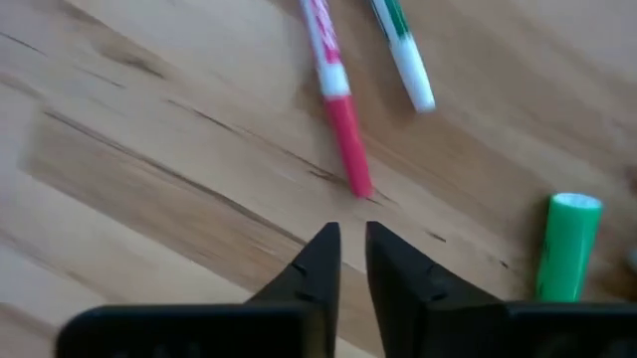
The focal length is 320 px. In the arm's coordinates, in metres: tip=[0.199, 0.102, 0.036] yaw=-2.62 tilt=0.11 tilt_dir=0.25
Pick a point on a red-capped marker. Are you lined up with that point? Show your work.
Red-capped marker: pixel (338, 129)
Going straight down, the gripper lands at: (355, 191)
Offset right in the picture ≈ -0.008 m
Offset up in the picture ≈ 0.028 m
Picture right, in the arm's axes = (cos(yaw), sin(yaw)) = (cos(-2.62), sin(-2.62)) = (-0.867, -0.498)
Picture up, in the arm's axes = (-sin(yaw), cos(yaw)) = (0.498, -0.867)
Move = offset right × picture right + offset up × picture up = -0.008 × (-0.867, -0.498) + 0.028 × (0.498, -0.867) = (0.021, -0.020) m
New position = tip + move = (0.199, 0.102) + (0.021, -0.020) = (0.220, 0.082) m
Length of the move = √(0.021² + (-0.020)²) = 0.029 m
Lined up (within 0.02 m)? 0.029 ≥ 0.02, so no
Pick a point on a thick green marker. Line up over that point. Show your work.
Thick green marker: pixel (567, 248)
Going straight down, the gripper lands at: (355, 191)
Offset right in the picture ≈ 0.098 m
Offset up in the picture ≈ -0.024 m
Picture right, in the arm's axes = (cos(yaw), sin(yaw)) = (cos(-2.62), sin(-2.62)) = (-0.867, -0.498)
Picture up, in the arm's axes = (-sin(yaw), cos(yaw)) = (0.498, -0.867)
Move = offset right × picture right + offset up × picture up = 0.098 × (-0.867, -0.498) + (-0.024) × (0.498, -0.867) = (-0.097, -0.028) m
New position = tip + move = (0.199, 0.102) + (-0.097, -0.028) = (0.102, 0.074) m
Length of the move = √((-0.097)² + (-0.028)²) = 0.101 m
Lined up to begin with (within 0.02 m)? 0.101 ≥ 0.02, so no
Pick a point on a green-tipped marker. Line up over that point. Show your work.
Green-tipped marker: pixel (404, 55)
Going straight down, the gripper lands at: (355, 191)
Offset right in the picture ≈ 0.018 m
Offset up in the picture ≈ 0.059 m
Picture right, in the arm's axes = (cos(yaw), sin(yaw)) = (cos(-2.62), sin(-2.62)) = (-0.867, -0.498)
Picture up, in the arm's axes = (-sin(yaw), cos(yaw)) = (0.498, -0.867)
Move = offset right × picture right + offset up × picture up = 0.018 × (-0.867, -0.498) + 0.059 × (0.498, -0.867) = (0.014, -0.060) m
New position = tip + move = (0.199, 0.102) + (0.014, -0.060) = (0.213, 0.042) m
Length of the move = √(0.014² + (-0.060)²) = 0.062 m
Lined up to begin with (within 0.02 m)? 0.062 ≥ 0.02, so no
